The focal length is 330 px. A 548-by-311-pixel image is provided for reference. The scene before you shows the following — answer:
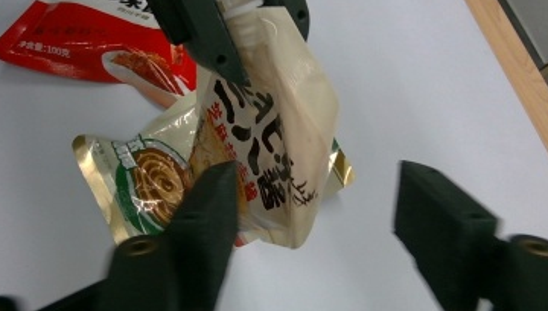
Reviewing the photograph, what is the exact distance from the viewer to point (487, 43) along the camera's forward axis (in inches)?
16.16

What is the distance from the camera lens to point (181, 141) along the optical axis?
24.7 cm

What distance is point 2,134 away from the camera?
247 mm

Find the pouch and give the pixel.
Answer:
(273,134)

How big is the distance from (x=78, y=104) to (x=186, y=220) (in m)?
0.24

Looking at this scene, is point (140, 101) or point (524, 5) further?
point (524, 5)

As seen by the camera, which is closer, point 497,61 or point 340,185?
point 340,185

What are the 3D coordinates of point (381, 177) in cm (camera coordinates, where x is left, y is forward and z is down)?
(-9.6, 29.0, 2.0)

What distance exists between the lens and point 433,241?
0.08 meters

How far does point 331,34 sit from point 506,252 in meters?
0.31

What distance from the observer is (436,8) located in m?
0.39

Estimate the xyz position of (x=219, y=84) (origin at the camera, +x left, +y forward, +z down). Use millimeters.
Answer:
(20, 123, -26)

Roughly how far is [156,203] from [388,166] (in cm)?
19.8

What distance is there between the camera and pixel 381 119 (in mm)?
314

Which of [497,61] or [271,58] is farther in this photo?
[497,61]

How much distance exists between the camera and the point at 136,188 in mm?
233

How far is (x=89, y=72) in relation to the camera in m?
0.27

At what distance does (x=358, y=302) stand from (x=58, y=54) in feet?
0.97
